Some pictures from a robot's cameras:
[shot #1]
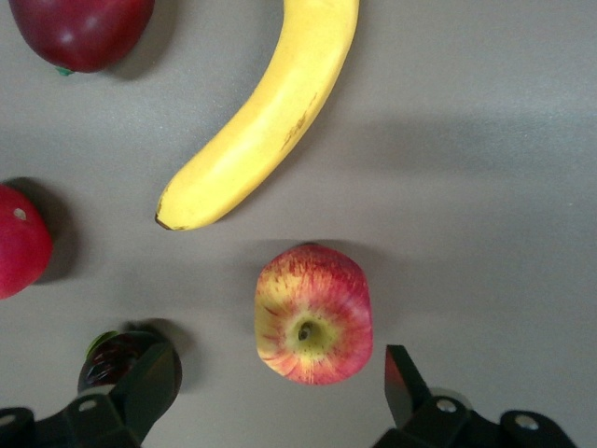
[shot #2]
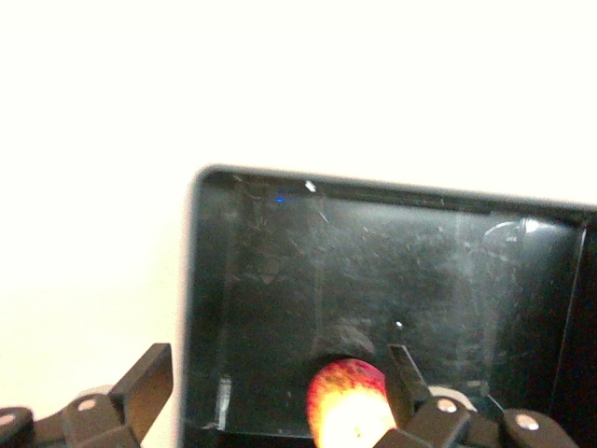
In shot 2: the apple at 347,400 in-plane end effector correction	Right 4.2 cm / down 6.5 cm
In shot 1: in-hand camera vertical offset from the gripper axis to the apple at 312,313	Up 1.9 cm
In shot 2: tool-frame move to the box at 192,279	Left 5.4 cm / up 2.8 cm / forward 5.0 cm
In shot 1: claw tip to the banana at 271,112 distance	12.1 cm
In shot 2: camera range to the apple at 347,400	25.0 cm
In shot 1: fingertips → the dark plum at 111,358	12.0 cm
